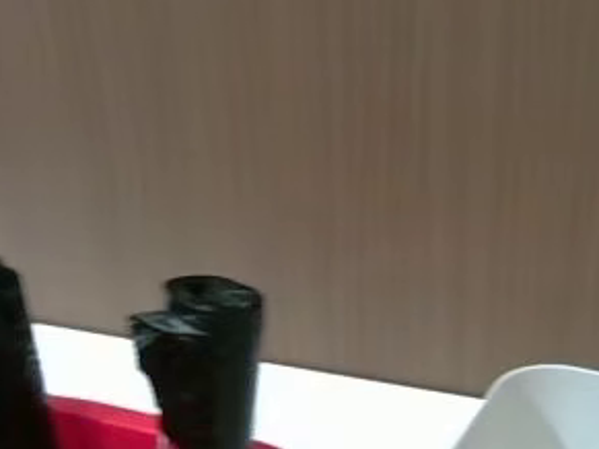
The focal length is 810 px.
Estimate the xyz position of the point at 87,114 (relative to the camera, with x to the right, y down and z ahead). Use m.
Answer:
(-0.148, -0.077, 0.606)

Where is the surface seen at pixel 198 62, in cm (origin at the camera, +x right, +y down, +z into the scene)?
(-6.4, -10.5, 55.5)

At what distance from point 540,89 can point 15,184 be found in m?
0.41

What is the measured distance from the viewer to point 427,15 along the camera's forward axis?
1.583ft

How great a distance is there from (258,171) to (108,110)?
0.12 m

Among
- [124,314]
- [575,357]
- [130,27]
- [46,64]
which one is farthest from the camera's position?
[124,314]

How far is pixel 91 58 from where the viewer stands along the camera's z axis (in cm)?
58.7

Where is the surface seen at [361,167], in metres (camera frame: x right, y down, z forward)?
(0.041, -0.037, 0.535)

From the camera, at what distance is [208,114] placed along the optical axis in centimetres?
56.6

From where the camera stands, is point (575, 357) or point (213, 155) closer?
point (575, 357)

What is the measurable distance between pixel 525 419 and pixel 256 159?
0.886 feet

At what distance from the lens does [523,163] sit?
19.28 inches

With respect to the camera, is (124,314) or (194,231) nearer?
(194,231)

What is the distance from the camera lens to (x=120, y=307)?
663 millimetres

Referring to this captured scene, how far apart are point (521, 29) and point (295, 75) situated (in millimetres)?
147

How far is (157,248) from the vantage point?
62.6 centimetres

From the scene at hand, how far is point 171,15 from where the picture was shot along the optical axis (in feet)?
1.80

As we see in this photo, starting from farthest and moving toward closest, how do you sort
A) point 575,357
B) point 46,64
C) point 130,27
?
point 46,64, point 130,27, point 575,357

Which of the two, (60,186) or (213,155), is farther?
(60,186)

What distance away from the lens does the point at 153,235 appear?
623 mm

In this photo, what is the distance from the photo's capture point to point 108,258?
0.65 meters

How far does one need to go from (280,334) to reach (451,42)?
253 millimetres

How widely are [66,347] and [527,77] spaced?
16.25 inches
